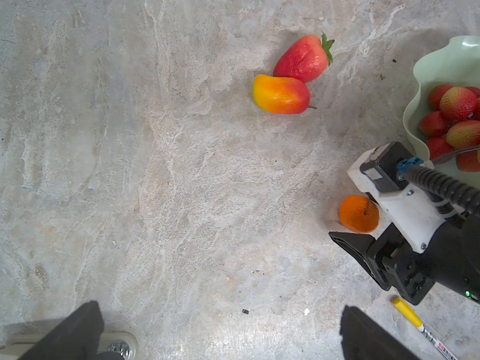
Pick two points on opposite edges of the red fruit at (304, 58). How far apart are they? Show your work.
True size ≈ 5.6 cm
Endpoints: (291, 46), (321, 74)
Size in pixels = √((321 − 291)² + (74 − 46)²) = 41 px
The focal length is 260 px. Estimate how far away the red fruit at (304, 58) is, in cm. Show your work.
Distance from the camera = focal length × true size ÷ size in pixels = 260 × 5.6 ÷ 41 = 35.5 cm
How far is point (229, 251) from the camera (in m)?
0.343
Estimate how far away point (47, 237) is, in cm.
32.7
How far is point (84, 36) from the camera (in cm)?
36.2
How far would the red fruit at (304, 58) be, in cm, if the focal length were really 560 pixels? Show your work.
Distance from the camera = focal length × true size ÷ size in pixels = 560 × 5.6 ÷ 41 = 76.5 cm
